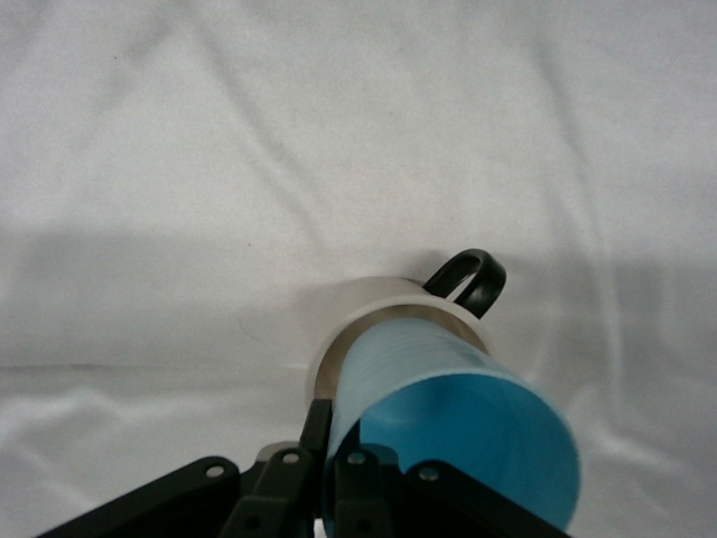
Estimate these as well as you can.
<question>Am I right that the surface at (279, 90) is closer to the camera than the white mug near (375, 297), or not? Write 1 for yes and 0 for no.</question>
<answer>0</answer>
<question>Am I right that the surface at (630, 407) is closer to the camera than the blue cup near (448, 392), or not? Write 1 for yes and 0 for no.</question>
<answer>0</answer>
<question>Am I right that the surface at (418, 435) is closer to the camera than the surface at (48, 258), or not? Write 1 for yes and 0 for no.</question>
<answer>1</answer>
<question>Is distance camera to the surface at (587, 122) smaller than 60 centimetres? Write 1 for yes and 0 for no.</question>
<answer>1</answer>
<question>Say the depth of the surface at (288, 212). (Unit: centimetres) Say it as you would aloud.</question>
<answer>twenty-seven centimetres</answer>
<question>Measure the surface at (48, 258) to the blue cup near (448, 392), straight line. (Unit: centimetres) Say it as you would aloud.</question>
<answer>twenty-five centimetres</answer>
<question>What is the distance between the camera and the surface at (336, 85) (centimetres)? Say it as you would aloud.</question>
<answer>twenty-six centimetres</answer>
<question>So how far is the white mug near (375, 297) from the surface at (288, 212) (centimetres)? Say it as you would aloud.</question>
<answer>nine centimetres</answer>
